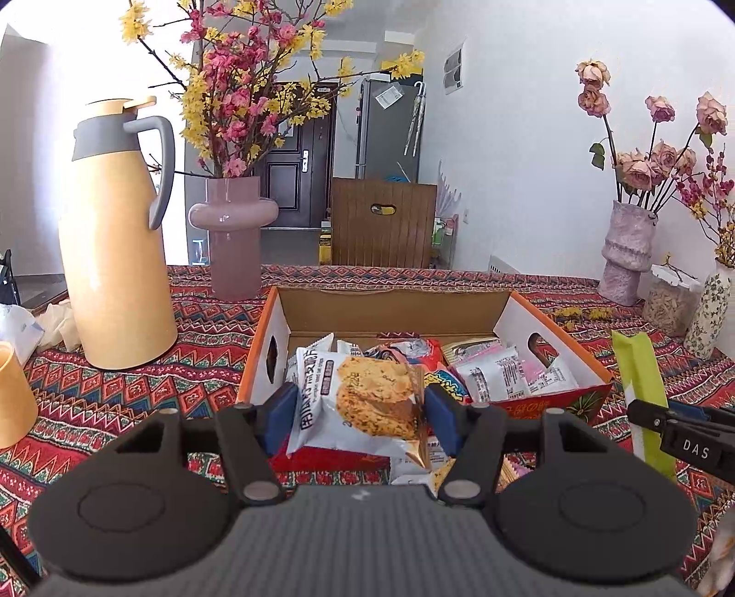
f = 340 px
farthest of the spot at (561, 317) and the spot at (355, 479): The spot at (561, 317).
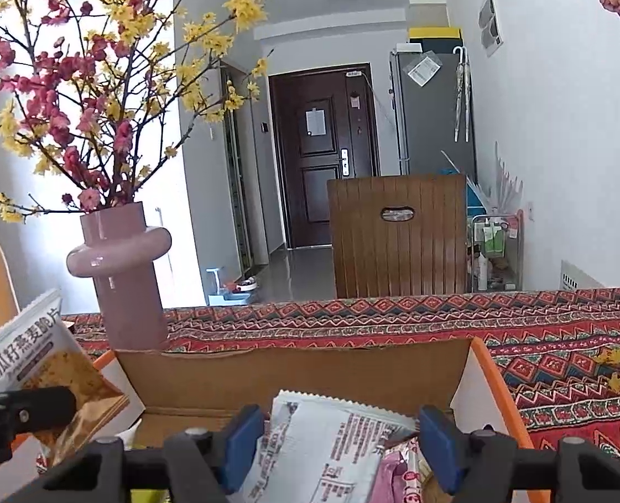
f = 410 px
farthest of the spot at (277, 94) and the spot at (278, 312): The spot at (277, 94).
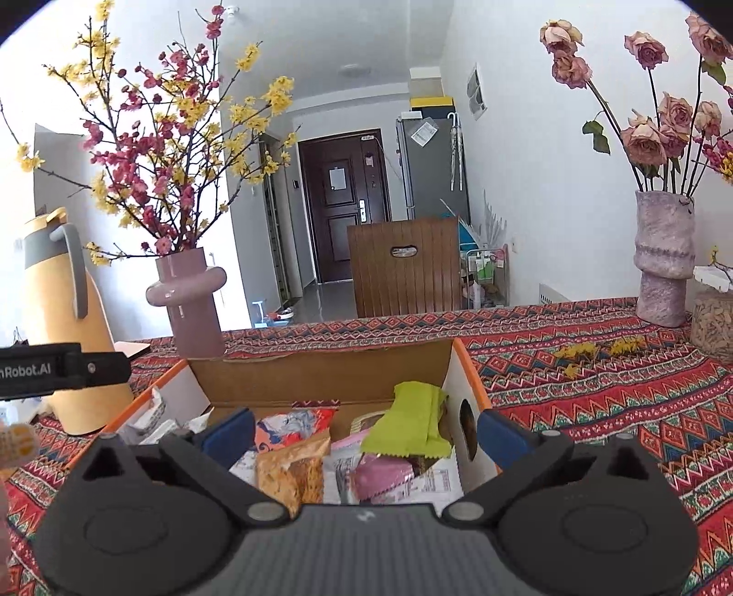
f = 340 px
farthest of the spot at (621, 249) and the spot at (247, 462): The spot at (621, 249).
